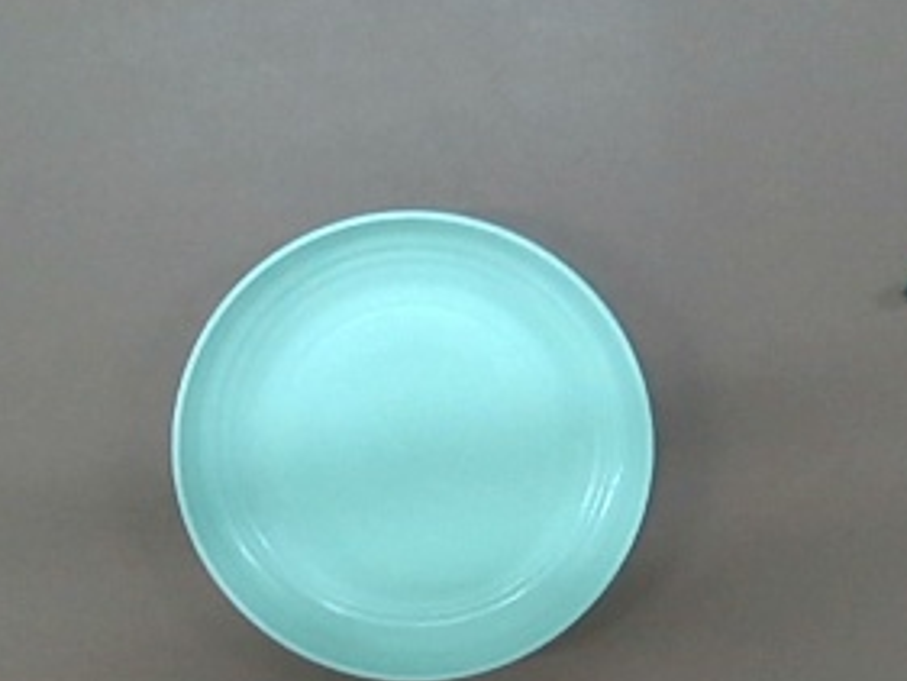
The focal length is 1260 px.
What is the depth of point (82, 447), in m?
0.535
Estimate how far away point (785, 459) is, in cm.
54.2
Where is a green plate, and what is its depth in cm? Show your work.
Position in the image: (414, 430)
Edges: (172, 447), (650, 447)
Span in the image = 650 - 172 = 478 px
Real span ≈ 19.6 cm
Distance from the camera = focal length * real span / span in the image = 1260 * 19.6 / 478 = 51.7 cm
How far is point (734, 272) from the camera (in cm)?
52.5
